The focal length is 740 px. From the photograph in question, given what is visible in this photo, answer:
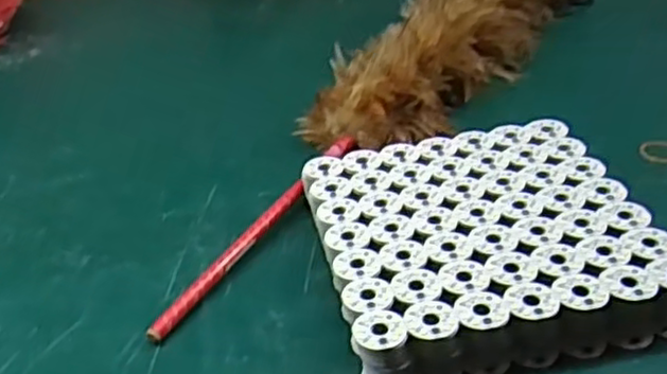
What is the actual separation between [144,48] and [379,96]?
411mm

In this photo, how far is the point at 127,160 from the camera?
2.264ft

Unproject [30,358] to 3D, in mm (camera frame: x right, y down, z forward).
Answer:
(-203, 115, 487)

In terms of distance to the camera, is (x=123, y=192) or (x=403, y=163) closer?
(x=403, y=163)

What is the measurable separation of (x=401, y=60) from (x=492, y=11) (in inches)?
5.54

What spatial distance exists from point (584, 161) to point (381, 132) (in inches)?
6.69

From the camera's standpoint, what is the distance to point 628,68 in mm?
964

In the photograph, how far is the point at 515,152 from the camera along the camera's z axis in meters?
0.580

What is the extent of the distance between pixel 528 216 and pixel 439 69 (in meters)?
0.238

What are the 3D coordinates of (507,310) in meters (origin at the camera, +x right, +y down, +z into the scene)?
(0.102, 0.073, 0.435)

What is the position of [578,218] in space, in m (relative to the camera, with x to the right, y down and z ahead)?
(0.166, 0.022, 0.504)

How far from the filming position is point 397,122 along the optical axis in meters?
0.660

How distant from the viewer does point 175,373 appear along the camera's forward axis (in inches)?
18.39

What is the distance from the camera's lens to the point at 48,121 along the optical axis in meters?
0.763

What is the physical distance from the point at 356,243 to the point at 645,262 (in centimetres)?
18.2

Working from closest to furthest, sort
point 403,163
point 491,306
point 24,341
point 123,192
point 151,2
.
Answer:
point 491,306 → point 24,341 → point 403,163 → point 123,192 → point 151,2

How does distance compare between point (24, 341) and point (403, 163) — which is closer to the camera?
point (24, 341)

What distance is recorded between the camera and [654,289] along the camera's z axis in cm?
44.2

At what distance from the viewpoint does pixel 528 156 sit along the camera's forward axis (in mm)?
574

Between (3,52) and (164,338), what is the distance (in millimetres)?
608

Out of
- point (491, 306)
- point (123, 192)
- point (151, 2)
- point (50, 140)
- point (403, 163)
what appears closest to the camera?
point (491, 306)

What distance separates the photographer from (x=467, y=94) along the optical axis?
72.4cm

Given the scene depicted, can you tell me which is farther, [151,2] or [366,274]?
[151,2]
